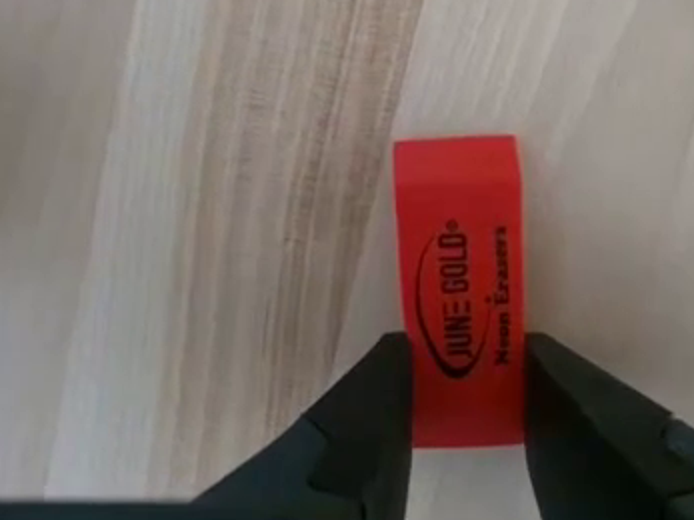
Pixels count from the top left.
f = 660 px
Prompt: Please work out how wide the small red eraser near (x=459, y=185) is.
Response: roughly 0.018 m

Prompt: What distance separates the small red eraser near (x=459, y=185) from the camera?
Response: It's about 0.100 m away.

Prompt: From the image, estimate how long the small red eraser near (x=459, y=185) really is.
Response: I'd say 0.048 m.

